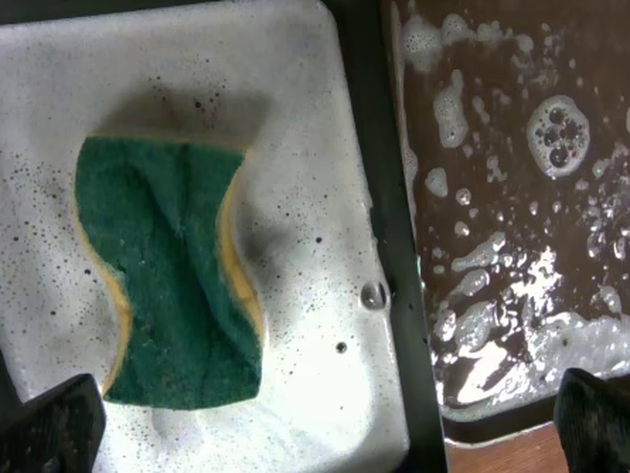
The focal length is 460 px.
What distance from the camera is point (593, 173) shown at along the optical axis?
27.6 centimetres

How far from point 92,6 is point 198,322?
0.461 feet

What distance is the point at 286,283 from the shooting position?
236 millimetres

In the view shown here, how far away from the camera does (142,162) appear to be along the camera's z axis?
0.607 ft

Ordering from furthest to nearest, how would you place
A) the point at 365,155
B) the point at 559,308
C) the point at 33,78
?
the point at 559,308
the point at 365,155
the point at 33,78

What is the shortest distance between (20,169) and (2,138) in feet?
0.047

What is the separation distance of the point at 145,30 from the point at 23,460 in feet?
0.605

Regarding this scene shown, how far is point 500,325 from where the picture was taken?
0.273 m

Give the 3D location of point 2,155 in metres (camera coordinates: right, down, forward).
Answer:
(-0.133, -0.035, 0.198)

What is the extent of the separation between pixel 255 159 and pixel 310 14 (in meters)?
0.074

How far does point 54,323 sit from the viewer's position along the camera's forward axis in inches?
8.34

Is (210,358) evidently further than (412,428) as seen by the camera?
No

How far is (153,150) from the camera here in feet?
0.609

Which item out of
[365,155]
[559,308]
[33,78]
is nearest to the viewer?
[33,78]

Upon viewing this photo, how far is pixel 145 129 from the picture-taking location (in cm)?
21.0

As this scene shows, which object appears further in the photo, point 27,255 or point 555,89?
point 555,89

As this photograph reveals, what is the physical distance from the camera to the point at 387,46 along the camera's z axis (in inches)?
9.16

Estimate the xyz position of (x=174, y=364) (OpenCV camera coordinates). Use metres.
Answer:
(-0.060, 0.055, 0.200)

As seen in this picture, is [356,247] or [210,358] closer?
[210,358]

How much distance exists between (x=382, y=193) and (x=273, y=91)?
75 mm

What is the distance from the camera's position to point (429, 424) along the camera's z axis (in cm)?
26.3

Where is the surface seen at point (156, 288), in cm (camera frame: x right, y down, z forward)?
(-6.6, 2.2, 19.4)

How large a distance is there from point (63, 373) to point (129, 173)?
10.3 cm
